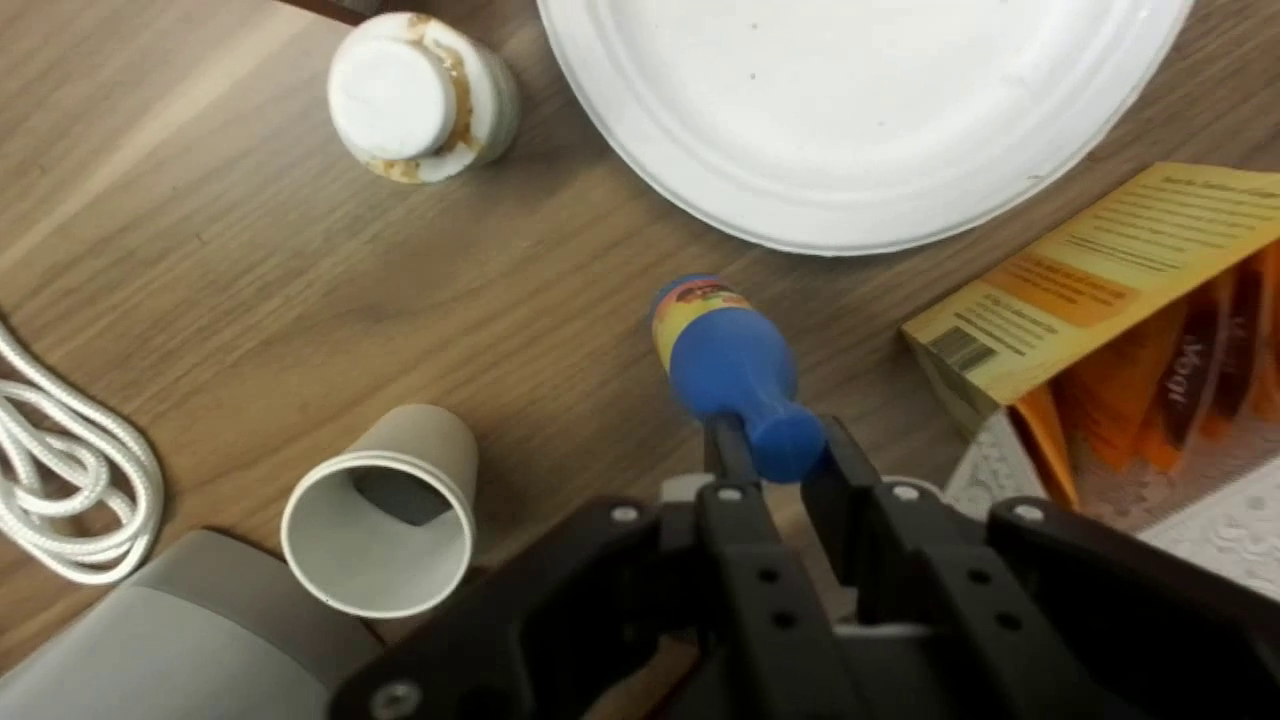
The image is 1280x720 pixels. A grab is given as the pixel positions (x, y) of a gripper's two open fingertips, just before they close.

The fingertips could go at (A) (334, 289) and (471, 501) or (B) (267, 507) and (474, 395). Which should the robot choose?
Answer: B

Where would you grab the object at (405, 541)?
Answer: [[292, 445], [504, 541]]

